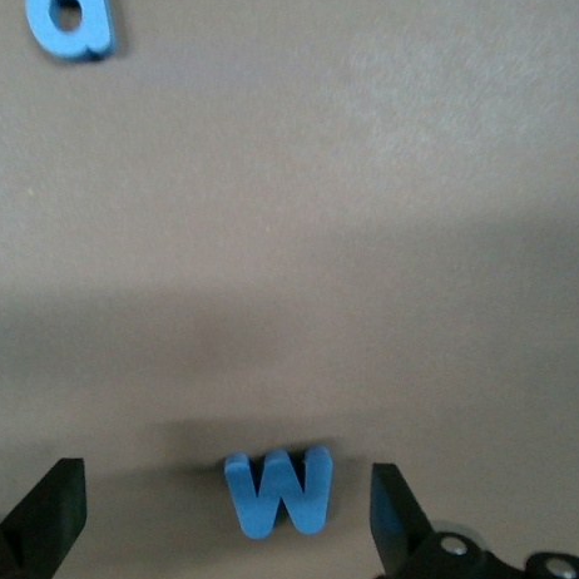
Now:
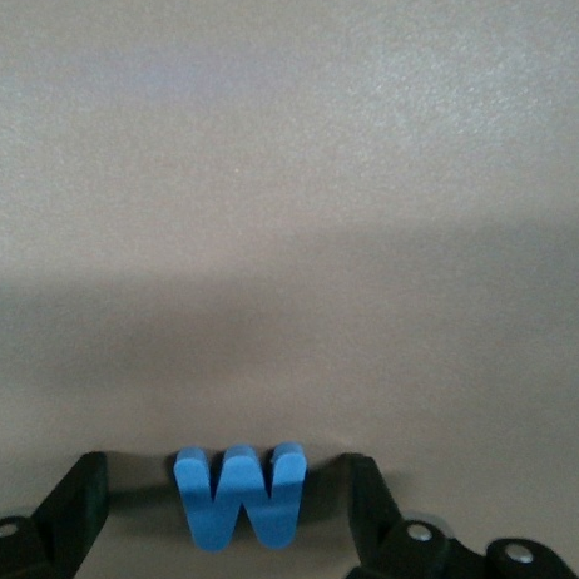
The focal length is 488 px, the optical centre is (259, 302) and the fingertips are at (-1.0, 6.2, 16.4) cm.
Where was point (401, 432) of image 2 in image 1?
[403, 420]
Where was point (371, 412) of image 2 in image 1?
[375, 404]
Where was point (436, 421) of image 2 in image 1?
[436, 410]
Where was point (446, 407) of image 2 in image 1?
[446, 398]
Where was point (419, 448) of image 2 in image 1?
[419, 433]
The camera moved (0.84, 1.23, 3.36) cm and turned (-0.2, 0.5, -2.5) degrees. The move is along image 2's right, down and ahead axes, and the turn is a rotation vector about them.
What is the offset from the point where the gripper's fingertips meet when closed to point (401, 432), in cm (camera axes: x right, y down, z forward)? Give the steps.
In image 1: (403, 420)
Lens distortion: too large to triangulate
Depth by eye ≈ 14.6 cm
Right of the camera = (x − centre x) × depth ÷ focal length = (401 − 259) × 14.6 ÷ 488 = 4.2 cm
Down from the camera = (y − centre y) × depth ÷ focal length = (432 − 302) × 14.6 ÷ 488 = 3.9 cm
Offset = (right, down, depth) − fingertips = (4.2, 3.9, 14.6) − (-1.0, 6.2, 16.4) = (5.2, -2.3, -1.8) cm
Would the fingertips close on that exact spot? no
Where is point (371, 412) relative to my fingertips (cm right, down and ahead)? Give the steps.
In image 1: (375, 404)
Lens distortion: small
Without the rotation = (375, 404) rotated by (0.2, -0.5, 2.5) degrees = (366, 407)
Parallax in x = 366 − 371 = -5 px, too small to triangulate
Depth by eye ≈ 14.5 cm
Right of the camera = (x − centre x) × depth ÷ focal length = (371 − 259) × 14.5 ÷ 488 = 3.3 cm
Down from the camera = (y − centre y) × depth ÷ focal length = (412 − 302) × 14.5 ÷ 488 = 3.3 cm
Offset = (right, down, depth) − fingertips = (3.3, 3.3, 14.5) − (-1.0, 6.2, 16.4) = (4.3, -2.9, -1.9) cm
Would the fingertips close on that exact spot? no
